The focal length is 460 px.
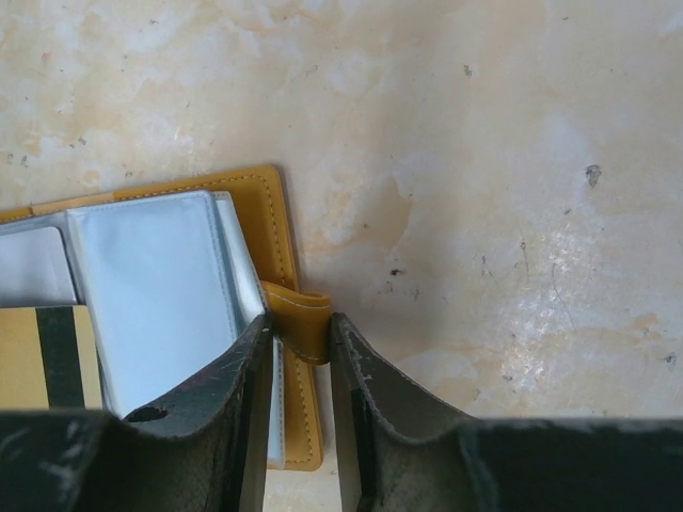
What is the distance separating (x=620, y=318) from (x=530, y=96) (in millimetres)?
67

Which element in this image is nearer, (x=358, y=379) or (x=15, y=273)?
(x=358, y=379)

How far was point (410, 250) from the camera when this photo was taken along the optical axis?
0.143 m

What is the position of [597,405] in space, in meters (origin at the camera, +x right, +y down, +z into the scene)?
(0.075, 0.044, 0.139)

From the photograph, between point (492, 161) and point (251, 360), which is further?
point (492, 161)

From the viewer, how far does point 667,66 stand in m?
0.121

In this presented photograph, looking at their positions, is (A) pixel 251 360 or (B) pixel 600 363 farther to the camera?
(B) pixel 600 363

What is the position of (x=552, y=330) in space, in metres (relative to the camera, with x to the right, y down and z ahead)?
(0.061, 0.022, 0.138)

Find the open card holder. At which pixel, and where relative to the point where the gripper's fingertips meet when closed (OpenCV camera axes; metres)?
(271, 229), offset (-0.010, -0.030, -0.001)

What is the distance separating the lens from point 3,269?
162mm

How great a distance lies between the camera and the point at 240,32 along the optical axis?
0.465 ft

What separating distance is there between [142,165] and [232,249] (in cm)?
4.9

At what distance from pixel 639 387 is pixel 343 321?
0.087m

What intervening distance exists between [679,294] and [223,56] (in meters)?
0.150

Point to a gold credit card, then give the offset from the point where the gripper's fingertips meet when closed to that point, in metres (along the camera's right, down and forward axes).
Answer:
(12,356), offset (-0.106, 0.015, 0.009)

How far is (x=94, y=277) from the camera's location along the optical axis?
15.2 cm

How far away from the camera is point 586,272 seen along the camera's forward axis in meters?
0.133

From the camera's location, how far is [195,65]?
147 mm

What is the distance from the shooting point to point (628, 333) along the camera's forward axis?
13.4 cm
